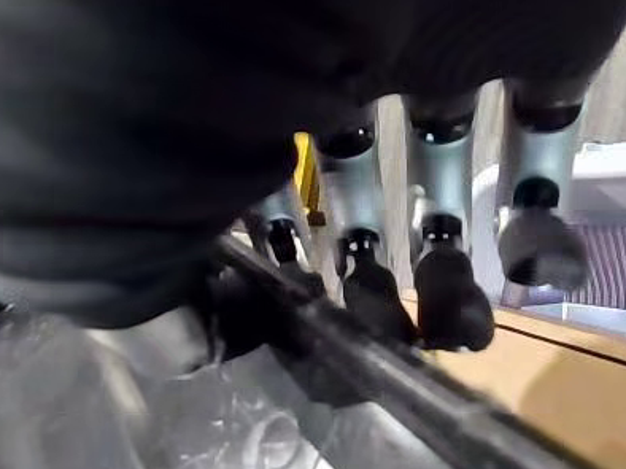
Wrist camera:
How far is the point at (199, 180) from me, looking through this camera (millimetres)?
66

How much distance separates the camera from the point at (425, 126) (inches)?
5.0

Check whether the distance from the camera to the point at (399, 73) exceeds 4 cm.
yes

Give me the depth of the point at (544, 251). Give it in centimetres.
11.1

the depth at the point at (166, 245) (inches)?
2.9

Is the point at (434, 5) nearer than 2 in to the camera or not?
no

